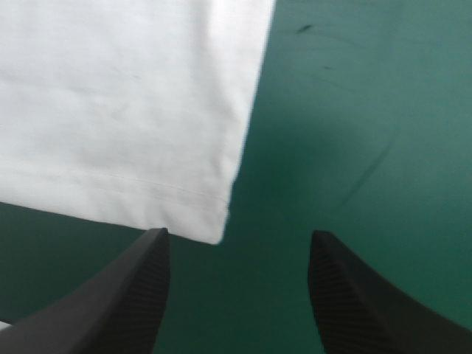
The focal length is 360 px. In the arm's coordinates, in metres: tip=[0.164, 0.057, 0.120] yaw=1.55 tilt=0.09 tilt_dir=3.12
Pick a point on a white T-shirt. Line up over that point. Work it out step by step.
White T-shirt: pixel (127, 95)
Going straight down, the gripper lands at: (238, 205)
Offset right in the image ~ -0.047 m
Offset up in the image ~ 0.048 m
Image right, in the arm's axes = (cos(yaw), sin(yaw)) = (cos(1.55), sin(1.55)) = (0.021, 1.000)
Image up, in the arm's axes = (-sin(yaw), cos(yaw)) = (-1.000, 0.021)
Move = offset right * image right + offset up * image up = -0.047 * (0.021, 1.000) + 0.048 * (-1.000, 0.021) = (-0.049, -0.046) m
Target = tip + move = (0.164, 0.057) + (-0.049, -0.046) = (0.115, 0.011) m
Length of the move = sqrt((-0.049)**2 + (-0.046)**2) = 0.067 m
Already lined up (within 0.02 m)? 0.067 >= 0.02, so no
